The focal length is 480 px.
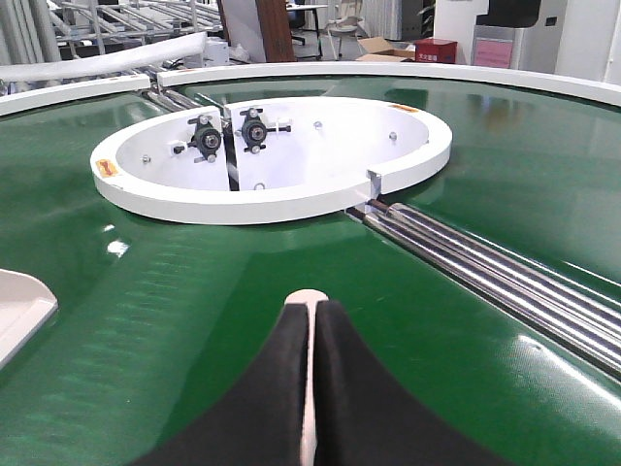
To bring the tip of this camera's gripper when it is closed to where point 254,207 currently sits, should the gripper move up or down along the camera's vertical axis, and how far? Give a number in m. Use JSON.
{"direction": "up", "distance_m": 0.042}

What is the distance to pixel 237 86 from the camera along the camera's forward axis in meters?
1.538

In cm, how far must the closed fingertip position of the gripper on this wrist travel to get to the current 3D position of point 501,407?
30.7

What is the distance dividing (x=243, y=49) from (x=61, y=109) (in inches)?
43.39

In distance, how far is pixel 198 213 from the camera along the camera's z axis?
2.098ft

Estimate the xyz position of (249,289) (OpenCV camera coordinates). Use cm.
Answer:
(-6.6, 7.9, 51.6)

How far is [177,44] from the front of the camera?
1921 millimetres

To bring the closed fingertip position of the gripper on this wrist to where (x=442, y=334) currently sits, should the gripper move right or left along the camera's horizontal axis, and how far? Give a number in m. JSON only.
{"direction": "right", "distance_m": 0.121}

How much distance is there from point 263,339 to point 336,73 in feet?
4.434

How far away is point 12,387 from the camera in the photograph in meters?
0.400

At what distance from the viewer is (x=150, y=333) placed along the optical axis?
458 millimetres

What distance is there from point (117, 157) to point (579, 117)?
95.3 cm

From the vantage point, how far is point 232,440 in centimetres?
6.2

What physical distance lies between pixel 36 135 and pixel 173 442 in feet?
3.926

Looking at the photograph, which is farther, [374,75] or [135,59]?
[135,59]

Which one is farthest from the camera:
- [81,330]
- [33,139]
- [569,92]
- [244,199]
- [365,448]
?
[569,92]

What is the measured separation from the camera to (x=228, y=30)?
234.0cm

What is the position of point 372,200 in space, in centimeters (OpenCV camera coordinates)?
(8.9, -2.3, 69.7)

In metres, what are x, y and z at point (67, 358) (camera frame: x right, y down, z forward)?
(-0.216, 0.126, 0.429)

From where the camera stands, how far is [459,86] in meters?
1.406

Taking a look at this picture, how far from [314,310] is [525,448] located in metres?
0.304

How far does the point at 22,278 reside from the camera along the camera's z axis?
1.628 feet

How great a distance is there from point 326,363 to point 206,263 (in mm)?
494

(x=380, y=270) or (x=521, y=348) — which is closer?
(x=521, y=348)

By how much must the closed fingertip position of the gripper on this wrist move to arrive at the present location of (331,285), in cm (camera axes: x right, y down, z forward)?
(2.2, 4.5, 39.7)

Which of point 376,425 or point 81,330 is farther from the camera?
point 81,330

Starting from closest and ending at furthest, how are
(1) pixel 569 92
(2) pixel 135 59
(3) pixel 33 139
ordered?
(3) pixel 33 139 → (1) pixel 569 92 → (2) pixel 135 59
